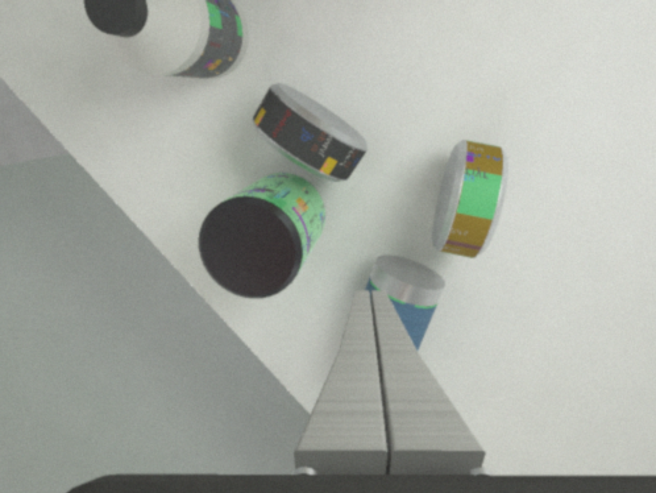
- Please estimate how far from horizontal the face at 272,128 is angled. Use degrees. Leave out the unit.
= 29
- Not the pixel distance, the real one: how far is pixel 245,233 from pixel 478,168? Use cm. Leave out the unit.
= 16.3
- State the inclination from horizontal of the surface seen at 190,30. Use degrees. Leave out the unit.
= 53
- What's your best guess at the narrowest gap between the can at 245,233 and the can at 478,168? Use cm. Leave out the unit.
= 9.1
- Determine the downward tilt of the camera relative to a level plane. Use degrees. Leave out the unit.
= 70
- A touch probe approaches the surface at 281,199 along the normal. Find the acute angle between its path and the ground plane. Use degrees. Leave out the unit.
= 0
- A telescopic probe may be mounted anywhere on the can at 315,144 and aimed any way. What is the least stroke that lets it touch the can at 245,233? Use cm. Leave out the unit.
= 2.5
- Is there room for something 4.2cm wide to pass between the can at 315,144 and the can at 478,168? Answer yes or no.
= Yes.
